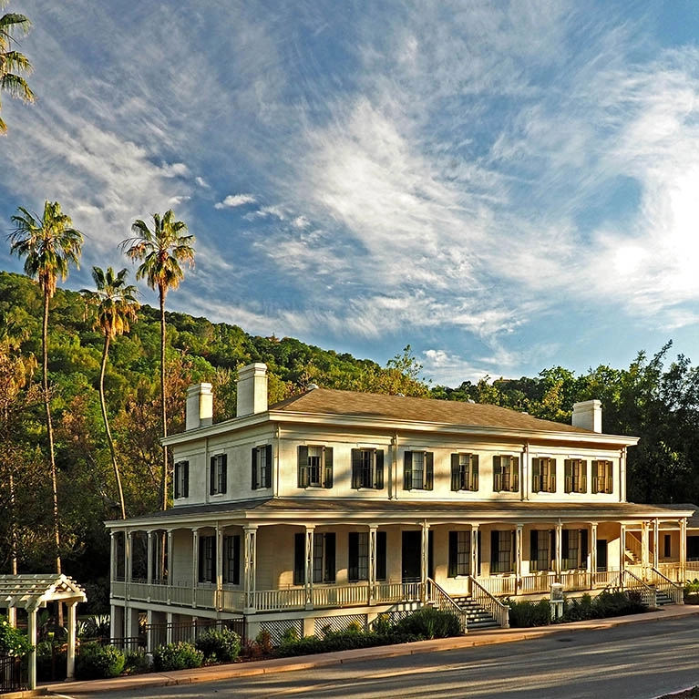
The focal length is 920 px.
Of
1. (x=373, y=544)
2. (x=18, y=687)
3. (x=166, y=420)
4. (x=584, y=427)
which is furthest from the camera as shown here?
(x=166, y=420)

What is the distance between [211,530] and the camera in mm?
36031

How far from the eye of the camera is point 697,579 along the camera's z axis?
43875mm

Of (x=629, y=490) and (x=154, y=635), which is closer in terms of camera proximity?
(x=154, y=635)

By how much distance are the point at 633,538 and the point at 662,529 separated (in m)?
1.97

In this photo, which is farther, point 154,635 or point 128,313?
point 128,313

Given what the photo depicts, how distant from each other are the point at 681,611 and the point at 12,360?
40032mm

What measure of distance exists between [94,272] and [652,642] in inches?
1450

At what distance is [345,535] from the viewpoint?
113ft

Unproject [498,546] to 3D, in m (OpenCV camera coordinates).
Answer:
(6.29, 8.29, 38.81)

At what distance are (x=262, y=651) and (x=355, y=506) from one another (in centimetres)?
763

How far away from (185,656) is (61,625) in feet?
79.7

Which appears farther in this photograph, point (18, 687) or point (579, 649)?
point (579, 649)

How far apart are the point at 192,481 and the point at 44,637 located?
398 inches

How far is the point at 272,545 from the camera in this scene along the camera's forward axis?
3306 centimetres

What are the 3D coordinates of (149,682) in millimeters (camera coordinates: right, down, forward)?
(-4921, 8164, 22625)

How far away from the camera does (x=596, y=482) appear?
143ft

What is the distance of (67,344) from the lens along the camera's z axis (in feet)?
251

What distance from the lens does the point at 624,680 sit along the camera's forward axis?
2109 centimetres

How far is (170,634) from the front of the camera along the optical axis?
34312mm

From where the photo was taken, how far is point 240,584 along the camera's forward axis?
34.1 metres

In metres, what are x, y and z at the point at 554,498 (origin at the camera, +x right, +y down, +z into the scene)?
(9.31, 6.74, 41.84)

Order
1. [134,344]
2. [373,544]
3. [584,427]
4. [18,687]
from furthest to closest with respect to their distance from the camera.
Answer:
[134,344] → [584,427] → [373,544] → [18,687]
